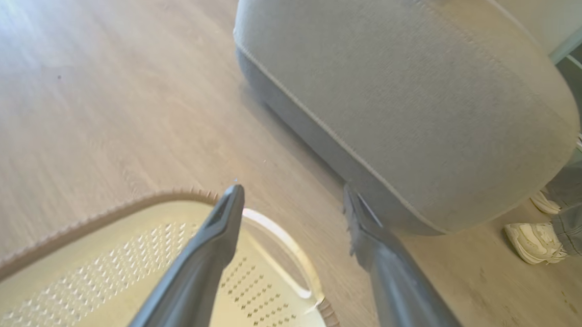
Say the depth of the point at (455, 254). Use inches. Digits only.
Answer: 22.1
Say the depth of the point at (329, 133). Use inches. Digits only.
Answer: 17.1
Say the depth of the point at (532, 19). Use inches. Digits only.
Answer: 44.7
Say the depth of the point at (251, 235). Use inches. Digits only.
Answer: 9.8
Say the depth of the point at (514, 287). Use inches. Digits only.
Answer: 22.8
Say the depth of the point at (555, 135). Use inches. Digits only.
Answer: 10.9
